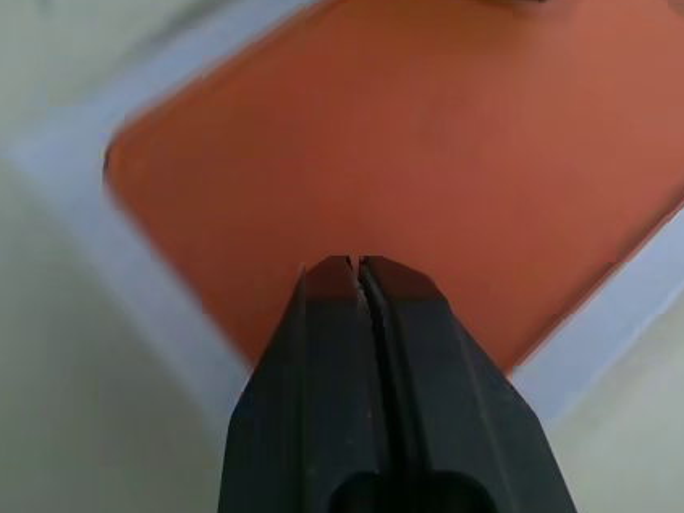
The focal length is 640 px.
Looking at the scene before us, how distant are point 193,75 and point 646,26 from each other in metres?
0.096

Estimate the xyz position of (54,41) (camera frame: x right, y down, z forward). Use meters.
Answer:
(-0.061, -0.046, 0.130)

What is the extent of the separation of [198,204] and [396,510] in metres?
0.067

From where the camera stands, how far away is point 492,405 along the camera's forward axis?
67 mm

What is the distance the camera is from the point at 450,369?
0.068m

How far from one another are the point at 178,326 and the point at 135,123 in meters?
0.042

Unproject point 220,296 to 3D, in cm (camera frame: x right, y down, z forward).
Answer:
(-2.0, 0.7, 10.5)

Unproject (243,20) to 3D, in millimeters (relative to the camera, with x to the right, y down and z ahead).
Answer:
(-21, -50, 131)

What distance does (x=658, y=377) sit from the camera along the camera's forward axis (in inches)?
4.67

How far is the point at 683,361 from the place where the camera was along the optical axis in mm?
120

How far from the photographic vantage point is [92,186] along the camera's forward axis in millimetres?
113

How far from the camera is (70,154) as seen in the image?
0.116 m

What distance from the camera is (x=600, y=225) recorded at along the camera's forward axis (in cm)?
11.9

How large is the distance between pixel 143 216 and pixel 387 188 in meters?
0.044

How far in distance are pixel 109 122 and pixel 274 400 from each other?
0.076m

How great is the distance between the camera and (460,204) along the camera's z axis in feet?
0.379

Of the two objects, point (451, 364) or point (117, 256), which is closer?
point (451, 364)

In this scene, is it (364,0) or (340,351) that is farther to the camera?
(364,0)

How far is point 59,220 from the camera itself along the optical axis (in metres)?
0.111

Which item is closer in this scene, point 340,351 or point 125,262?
point 340,351

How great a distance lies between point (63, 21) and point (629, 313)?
0.128 m
